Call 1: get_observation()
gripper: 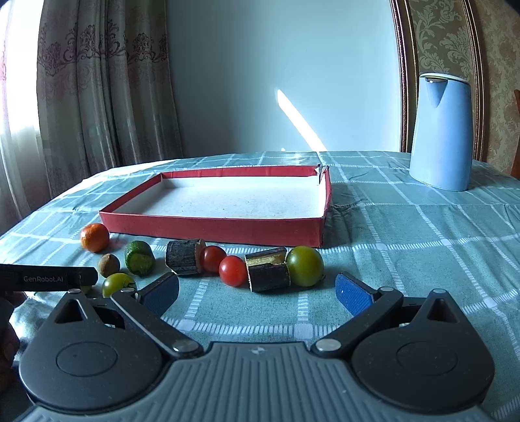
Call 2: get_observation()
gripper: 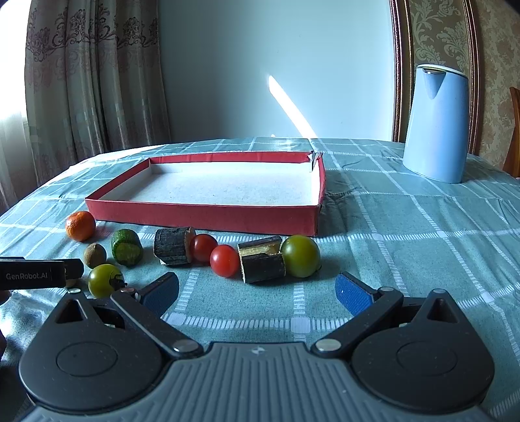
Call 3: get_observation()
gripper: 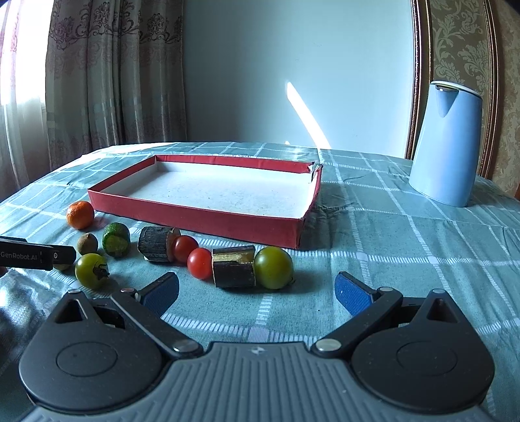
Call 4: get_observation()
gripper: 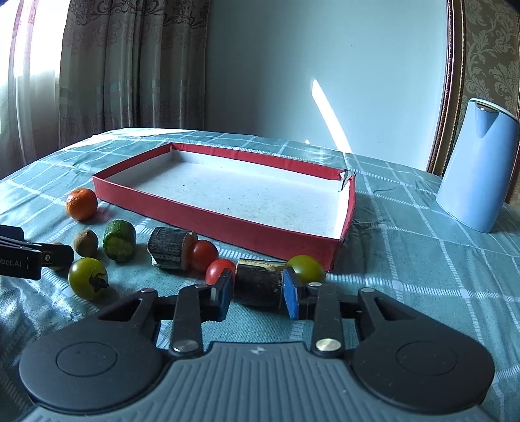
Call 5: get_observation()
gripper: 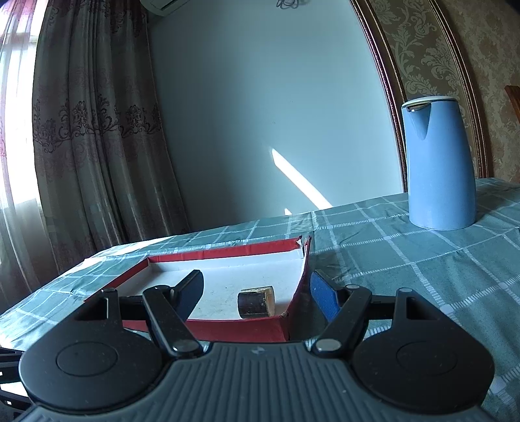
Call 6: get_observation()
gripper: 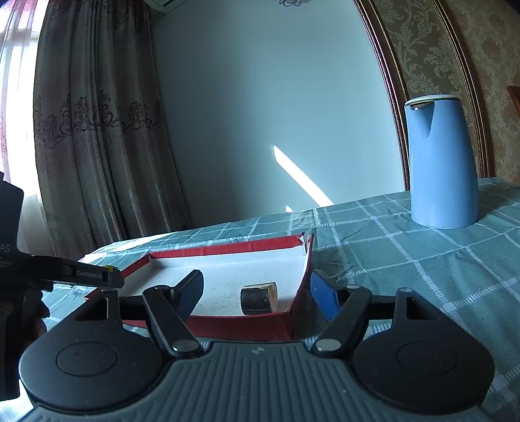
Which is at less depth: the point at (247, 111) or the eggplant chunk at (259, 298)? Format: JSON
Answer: {"value": "eggplant chunk at (259, 298)"}
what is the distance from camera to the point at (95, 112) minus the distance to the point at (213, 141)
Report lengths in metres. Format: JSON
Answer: {"value_m": -0.338}
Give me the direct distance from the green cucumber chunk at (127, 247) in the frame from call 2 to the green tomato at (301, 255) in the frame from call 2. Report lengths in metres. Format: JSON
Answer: {"value_m": 0.162}
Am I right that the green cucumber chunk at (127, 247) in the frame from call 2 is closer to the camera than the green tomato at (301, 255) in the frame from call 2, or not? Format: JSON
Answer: {"value": false}
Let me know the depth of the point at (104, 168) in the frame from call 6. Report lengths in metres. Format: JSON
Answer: {"value_m": 0.996}
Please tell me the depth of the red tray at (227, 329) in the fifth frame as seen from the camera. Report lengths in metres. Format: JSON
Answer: {"value_m": 0.209}
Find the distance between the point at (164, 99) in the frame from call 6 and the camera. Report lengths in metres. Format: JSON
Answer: {"value_m": 1.314}
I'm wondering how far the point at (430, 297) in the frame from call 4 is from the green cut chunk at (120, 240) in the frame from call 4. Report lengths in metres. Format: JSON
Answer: {"value_m": 0.289}
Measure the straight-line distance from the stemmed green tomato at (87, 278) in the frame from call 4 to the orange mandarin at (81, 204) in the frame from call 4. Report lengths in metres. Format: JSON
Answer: {"value_m": 0.135}
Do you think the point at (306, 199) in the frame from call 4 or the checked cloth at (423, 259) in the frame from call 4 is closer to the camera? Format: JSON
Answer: {"value": "checked cloth at (423, 259) in the frame from call 4"}
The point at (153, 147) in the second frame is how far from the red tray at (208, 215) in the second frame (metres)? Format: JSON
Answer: {"value_m": 0.552}
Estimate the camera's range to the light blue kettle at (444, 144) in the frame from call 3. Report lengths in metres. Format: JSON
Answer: {"value_m": 0.328}
